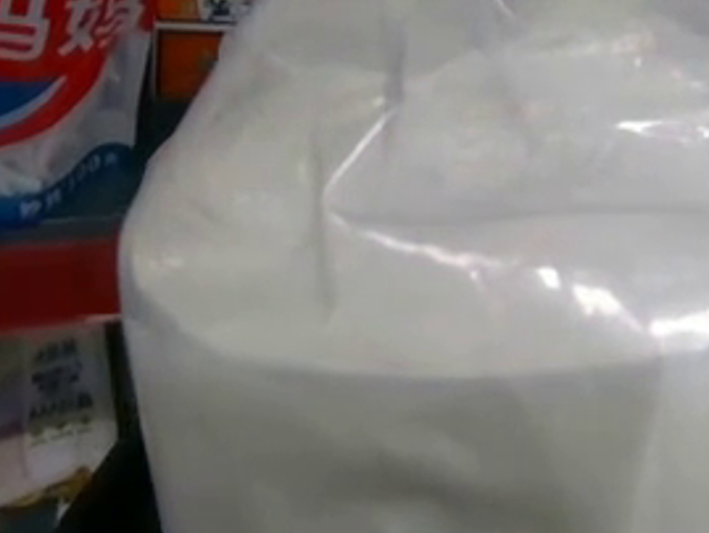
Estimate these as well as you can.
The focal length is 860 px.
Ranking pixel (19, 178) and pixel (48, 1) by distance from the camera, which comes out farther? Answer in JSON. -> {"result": "pixel (19, 178)"}
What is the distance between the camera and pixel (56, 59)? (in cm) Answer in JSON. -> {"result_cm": 33.0}
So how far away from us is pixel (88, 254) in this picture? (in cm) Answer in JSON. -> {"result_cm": 38.7}
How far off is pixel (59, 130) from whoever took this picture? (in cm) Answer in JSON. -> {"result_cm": 35.5}
